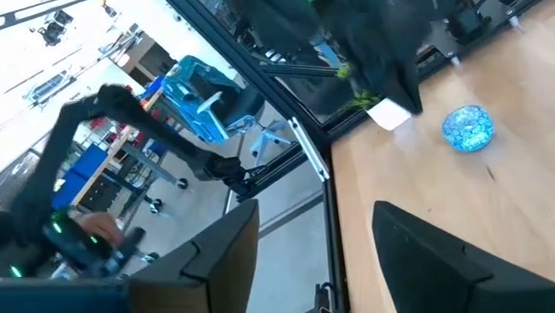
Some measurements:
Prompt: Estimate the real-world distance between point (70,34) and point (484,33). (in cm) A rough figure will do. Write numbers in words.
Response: five hundred twelve centimetres

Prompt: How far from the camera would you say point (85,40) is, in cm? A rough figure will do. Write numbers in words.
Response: four hundred forty-seven centimetres

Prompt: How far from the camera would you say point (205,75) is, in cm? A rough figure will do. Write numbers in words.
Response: two hundred eighty-one centimetres

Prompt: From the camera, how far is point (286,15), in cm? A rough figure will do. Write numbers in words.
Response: twenty-eight centimetres

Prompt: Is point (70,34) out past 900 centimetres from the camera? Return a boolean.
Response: false

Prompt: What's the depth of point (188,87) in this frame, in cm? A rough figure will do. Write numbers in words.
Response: two hundred seventy-six centimetres

